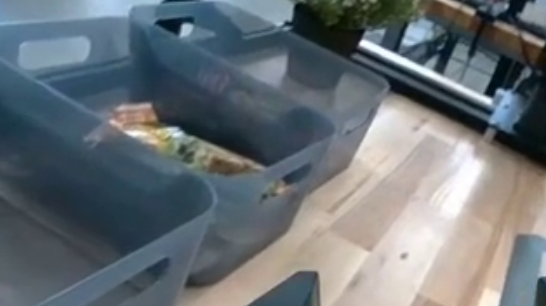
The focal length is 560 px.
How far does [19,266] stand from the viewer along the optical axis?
12.65 inches

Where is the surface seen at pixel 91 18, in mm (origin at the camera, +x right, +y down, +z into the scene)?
(-123, -93, 438)

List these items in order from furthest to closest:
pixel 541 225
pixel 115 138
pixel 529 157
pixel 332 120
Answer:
1. pixel 529 157
2. pixel 541 225
3. pixel 332 120
4. pixel 115 138

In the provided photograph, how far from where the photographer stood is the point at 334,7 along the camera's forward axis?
58.8cm

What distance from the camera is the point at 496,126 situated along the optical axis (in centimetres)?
70.1

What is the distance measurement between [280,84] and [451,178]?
0.20 m

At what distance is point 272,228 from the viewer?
36.7 centimetres

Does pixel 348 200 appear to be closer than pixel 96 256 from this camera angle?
No

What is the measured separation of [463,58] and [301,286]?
6.102 feet

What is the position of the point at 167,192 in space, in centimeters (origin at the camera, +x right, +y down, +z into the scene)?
(-5.1, 2.0, 29.7)

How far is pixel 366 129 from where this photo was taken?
1.599 feet

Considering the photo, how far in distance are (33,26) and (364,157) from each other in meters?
0.29

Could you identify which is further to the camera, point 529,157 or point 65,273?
point 529,157

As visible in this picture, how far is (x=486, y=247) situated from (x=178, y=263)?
295mm

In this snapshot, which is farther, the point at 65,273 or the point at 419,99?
the point at 419,99

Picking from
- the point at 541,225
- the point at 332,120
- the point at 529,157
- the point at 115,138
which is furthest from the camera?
the point at 529,157

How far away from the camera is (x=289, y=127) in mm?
419

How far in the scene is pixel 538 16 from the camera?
177.6 centimetres

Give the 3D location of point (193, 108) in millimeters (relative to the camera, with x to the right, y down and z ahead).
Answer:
(-58, -33, 457)

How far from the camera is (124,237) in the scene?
328 millimetres

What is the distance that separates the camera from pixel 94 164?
32.4 centimetres

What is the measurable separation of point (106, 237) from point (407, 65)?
58.3 centimetres

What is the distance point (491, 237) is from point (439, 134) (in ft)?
0.70
